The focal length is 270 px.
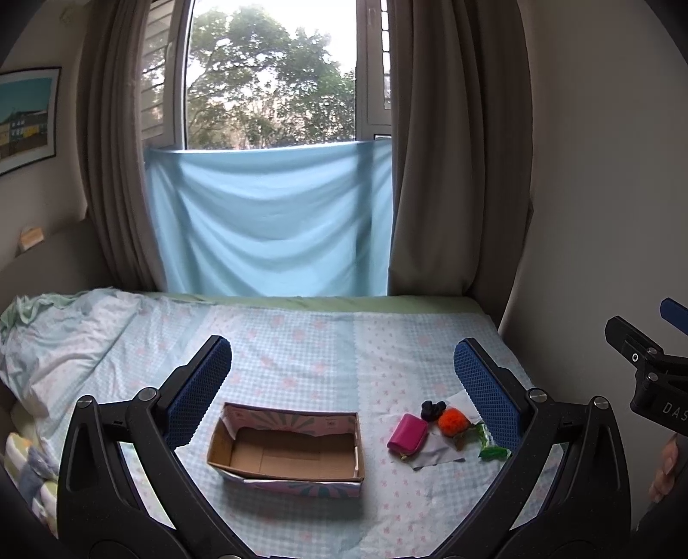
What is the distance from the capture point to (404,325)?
930 millimetres

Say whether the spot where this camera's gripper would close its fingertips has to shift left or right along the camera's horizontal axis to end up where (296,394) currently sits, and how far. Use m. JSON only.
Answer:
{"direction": "left", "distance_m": 0.138}

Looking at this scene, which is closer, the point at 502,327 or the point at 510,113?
the point at 510,113

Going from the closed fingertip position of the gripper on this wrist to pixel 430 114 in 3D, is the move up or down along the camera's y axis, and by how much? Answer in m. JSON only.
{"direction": "up", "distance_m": 0.556}

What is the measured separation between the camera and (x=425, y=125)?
80.8 centimetres

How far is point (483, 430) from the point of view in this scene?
19.32 inches

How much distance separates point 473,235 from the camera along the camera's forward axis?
3.160 feet

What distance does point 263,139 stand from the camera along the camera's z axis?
3.520 ft

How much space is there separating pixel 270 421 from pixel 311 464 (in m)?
0.14

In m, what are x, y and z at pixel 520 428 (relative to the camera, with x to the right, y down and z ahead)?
(0.056, 0.053, 0.058)

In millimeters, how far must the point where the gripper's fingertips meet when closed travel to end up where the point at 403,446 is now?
542

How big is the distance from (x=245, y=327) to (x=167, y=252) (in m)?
0.77

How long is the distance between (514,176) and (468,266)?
421 millimetres

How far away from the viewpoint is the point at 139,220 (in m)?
0.96

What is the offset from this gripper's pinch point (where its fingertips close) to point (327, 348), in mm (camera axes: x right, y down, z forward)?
(-57, 247, 712)

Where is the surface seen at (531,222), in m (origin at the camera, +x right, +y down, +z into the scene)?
(0.754, -0.162, 0.871)

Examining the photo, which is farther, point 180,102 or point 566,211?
point 180,102

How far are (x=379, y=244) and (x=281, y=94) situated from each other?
0.85 meters

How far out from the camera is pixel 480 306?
109.4cm

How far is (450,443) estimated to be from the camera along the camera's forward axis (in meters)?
0.50

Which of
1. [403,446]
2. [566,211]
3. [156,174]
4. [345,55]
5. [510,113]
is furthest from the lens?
[156,174]

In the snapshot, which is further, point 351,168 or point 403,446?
point 351,168

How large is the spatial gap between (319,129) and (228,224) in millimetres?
625

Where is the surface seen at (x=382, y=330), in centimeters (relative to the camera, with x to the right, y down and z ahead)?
(13.4, 24.0, 91.3)

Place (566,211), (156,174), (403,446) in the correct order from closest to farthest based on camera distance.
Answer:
(403,446) < (566,211) < (156,174)

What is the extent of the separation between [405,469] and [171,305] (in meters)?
1.10

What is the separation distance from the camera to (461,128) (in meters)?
0.77
